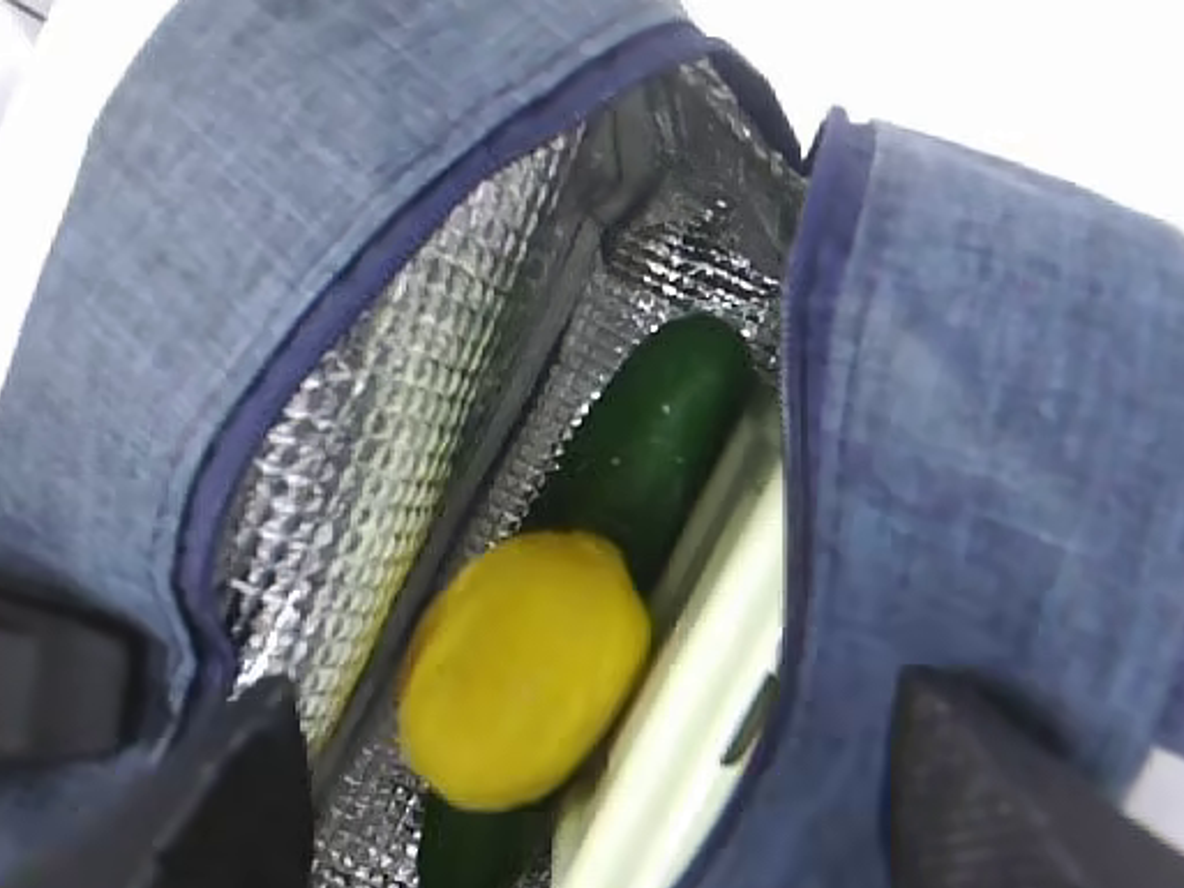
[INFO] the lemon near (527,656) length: 63 mm
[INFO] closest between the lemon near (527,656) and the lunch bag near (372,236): The lunch bag
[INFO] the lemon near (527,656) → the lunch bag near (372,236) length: 120 mm
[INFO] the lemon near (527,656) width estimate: 44 mm
